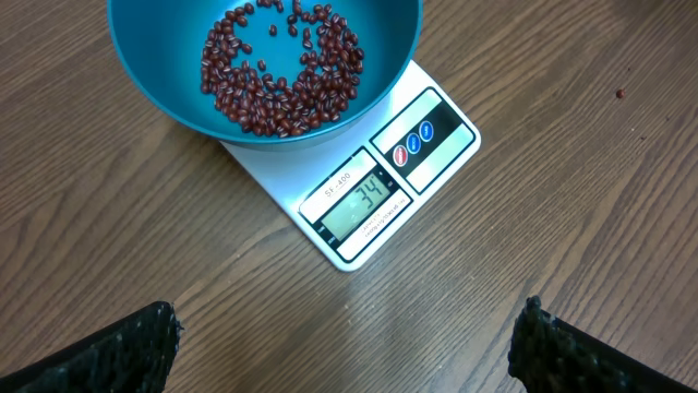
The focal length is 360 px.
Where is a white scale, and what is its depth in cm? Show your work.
Position in the image: (350, 186)
Edge pixels: (285, 211), (430, 78)
Size in pixels = √((430 − 285)² + (211 − 78)²) = 197 px
Physical size ≈ 15.1 cm
Distance = focal length × physical size ÷ size in pixels = 360 × 15.1 ÷ 197 = 27.6 cm
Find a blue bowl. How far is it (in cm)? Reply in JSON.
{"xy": [160, 27], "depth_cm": 21.5}
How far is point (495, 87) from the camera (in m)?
0.30
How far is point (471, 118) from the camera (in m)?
0.29
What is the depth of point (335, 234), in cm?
25.2
